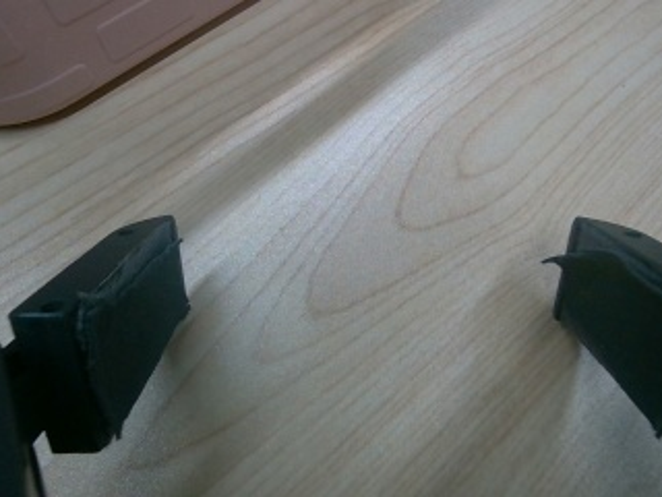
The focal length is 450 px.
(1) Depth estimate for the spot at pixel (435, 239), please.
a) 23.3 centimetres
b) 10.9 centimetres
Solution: b) 10.9 centimetres
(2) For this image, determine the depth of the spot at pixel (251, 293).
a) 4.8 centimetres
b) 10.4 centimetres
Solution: b) 10.4 centimetres
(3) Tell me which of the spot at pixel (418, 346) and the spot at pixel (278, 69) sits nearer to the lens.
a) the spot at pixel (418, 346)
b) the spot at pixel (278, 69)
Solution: a) the spot at pixel (418, 346)
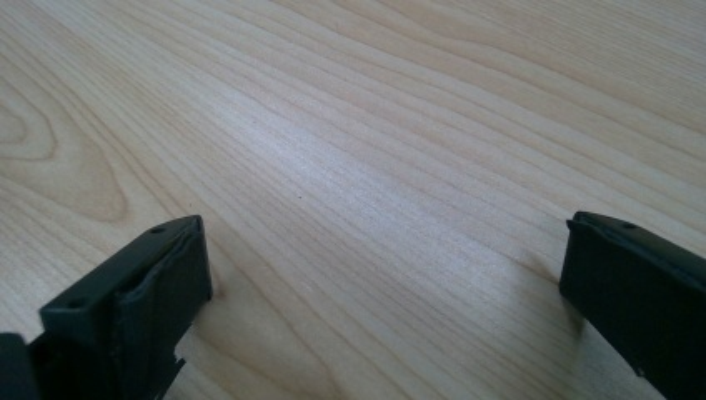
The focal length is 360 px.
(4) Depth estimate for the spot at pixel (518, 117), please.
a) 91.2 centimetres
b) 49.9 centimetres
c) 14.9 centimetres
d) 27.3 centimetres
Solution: c) 14.9 centimetres
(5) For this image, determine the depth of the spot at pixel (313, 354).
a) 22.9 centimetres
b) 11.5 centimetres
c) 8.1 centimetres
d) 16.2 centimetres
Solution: b) 11.5 centimetres
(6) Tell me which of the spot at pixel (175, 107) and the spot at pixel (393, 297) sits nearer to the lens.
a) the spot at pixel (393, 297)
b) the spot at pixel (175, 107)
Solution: a) the spot at pixel (393, 297)
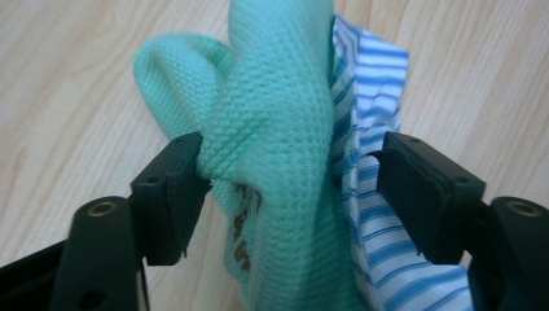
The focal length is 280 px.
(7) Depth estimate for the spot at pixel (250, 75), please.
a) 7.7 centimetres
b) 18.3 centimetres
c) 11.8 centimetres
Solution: a) 7.7 centimetres
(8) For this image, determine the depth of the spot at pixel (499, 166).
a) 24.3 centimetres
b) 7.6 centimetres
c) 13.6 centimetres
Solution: c) 13.6 centimetres
